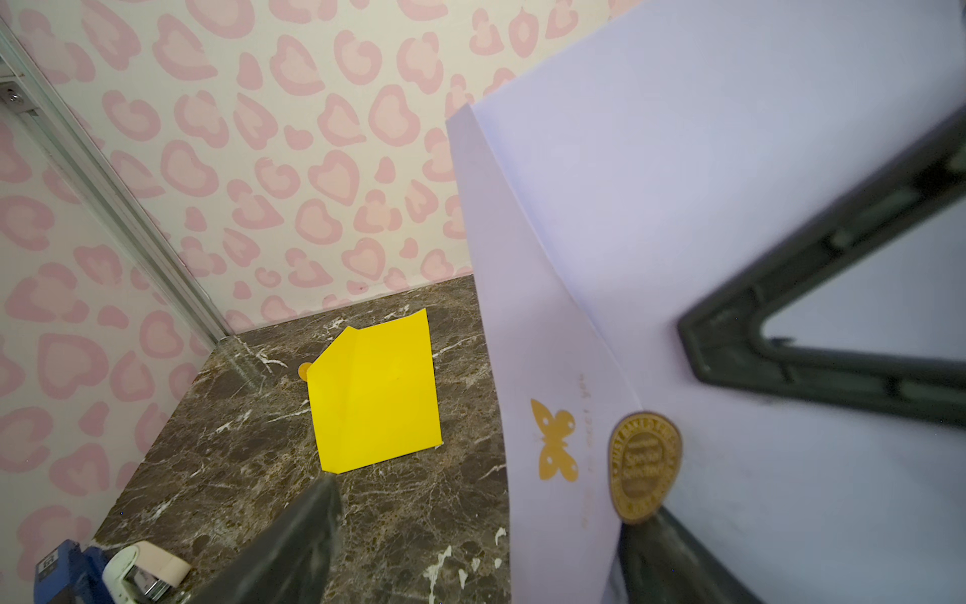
Q: Would moving the gripper rightward in the image take it from the yellow envelope toward the gold seal?
[a] no [b] yes
A: b
Q: Suppose a depth sensor read the gold seal as exactly as far away as the yellow envelope, and the reading for the yellow envelope was accurate. Was the reading for the gold seal too low or too high?
[a] too low [b] too high
A: b
Q: Stretching a string straight from the camera to each, which of the yellow envelope or the gold seal needs less string?
[a] the gold seal [b] the yellow envelope
A: a
Q: Is it true or false that the yellow envelope lies on the side of the gold seal opposite the right?
[a] false [b] true
A: b
